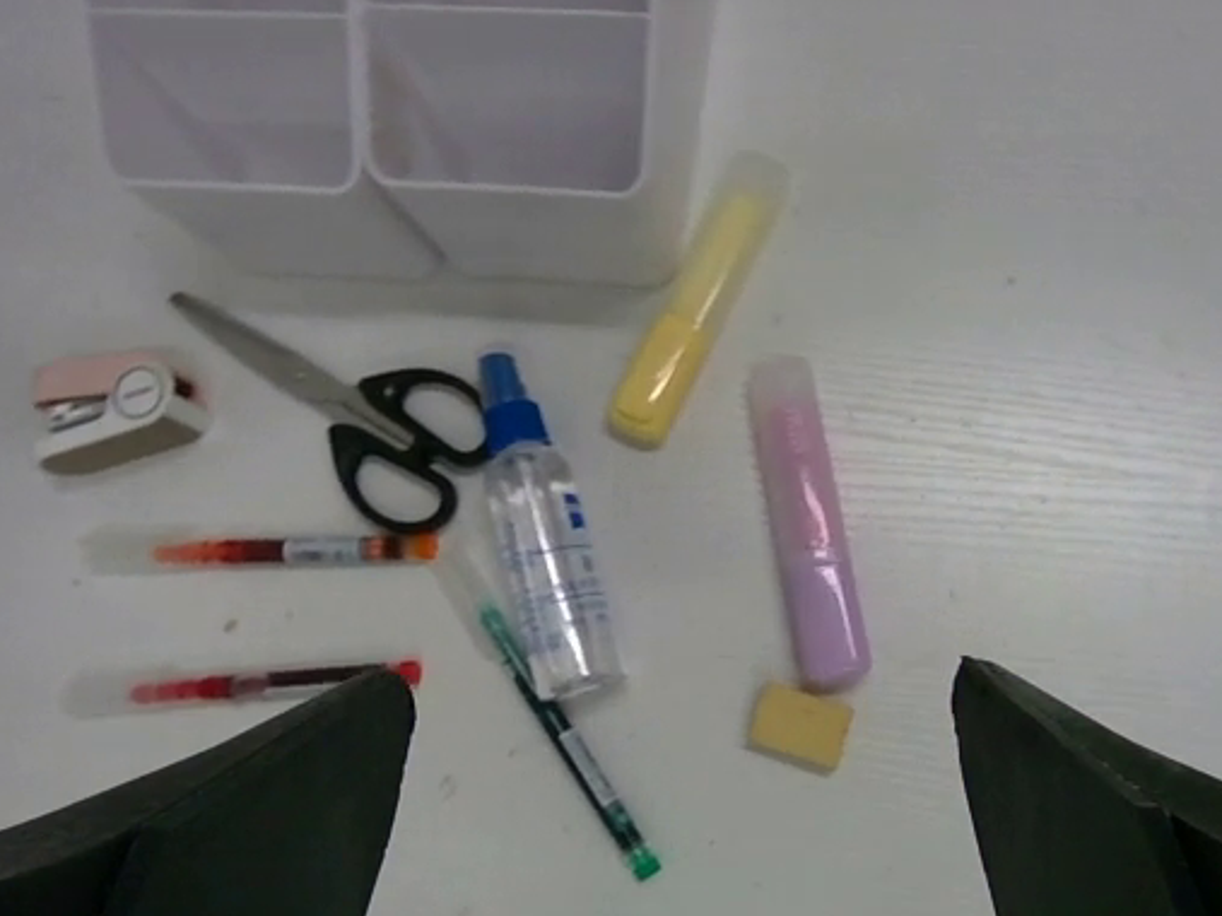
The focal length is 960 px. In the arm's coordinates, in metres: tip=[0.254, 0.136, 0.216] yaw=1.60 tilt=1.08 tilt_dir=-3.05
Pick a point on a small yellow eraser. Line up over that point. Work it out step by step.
Small yellow eraser: at (796, 726)
Spot straight below the gripper: (764, 728)
Gap right in the image ~ 0.011 m
Gap up in the image ~ 0.001 m
Image right, in the arm's axes = (cos(yaw), sin(yaw)) = (cos(1.60), sin(1.60)) = (-0.029, 1.000)
Image up, in the arm's axes = (-sin(yaw), cos(yaw)) = (-1.000, -0.029)
Move = gap right * image right + gap up * image up = 0.011 * (-0.029, 1.000) + 0.001 * (-1.000, -0.029) = (-0.001, 0.011) m
Goal = tip + move = (0.254, 0.136) + (-0.001, 0.011) = (0.253, 0.147) m
Length of the move = sqrt((-0.001)**2 + 0.011**2) = 0.011 m
Lined up before moving (within 0.02 m)? 0.011 < 0.02, so yes
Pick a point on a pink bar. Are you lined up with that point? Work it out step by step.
Pink bar: at (782, 391)
Spot straight below the gripper: (764, 728)
Gap right in the image ~ 0.011 m
Gap up in the image ~ 0.121 m
Image right, in the arm's axes = (cos(yaw), sin(yaw)) = (cos(1.60), sin(1.60)) = (-0.029, 1.000)
Image up, in the arm's axes = (-sin(yaw), cos(yaw)) = (-1.000, -0.029)
Move = gap right * image right + gap up * image up = 0.011 * (-0.029, 1.000) + 0.121 * (-1.000, -0.029) = (-0.121, 0.007) m
Goal = tip + move = (0.254, 0.136) + (-0.121, 0.007) = (0.133, 0.143) m
Length of the move = sqrt((-0.121)**2 + 0.007**2) = 0.121 m
Lined up (within 0.02 m)? 0.121 >= 0.02, so no
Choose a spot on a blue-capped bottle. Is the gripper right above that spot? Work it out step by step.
Blue-capped bottle: at (533, 500)
Spot straight below the gripper: (764, 728)
Gap right in the image ~ -0.078 m
Gap up in the image ~ 0.080 m
Image right, in the arm's axes = (cos(yaw), sin(yaw)) = (cos(1.60), sin(1.60)) = (-0.029, 1.000)
Image up, in the arm's axes = (-sin(yaw), cos(yaw)) = (-1.000, -0.029)
Move = gap right * image right + gap up * image up = -0.078 * (-0.029, 1.000) + 0.080 * (-1.000, -0.029) = (-0.078, -0.080) m
Goal = tip + move = (0.254, 0.136) + (-0.078, -0.080) = (0.176, 0.056) m
Length of the move = sqrt((-0.078)**2 + (-0.080)**2) = 0.112 m
Lined up (within 0.02 m)? 0.112 >= 0.02, so no
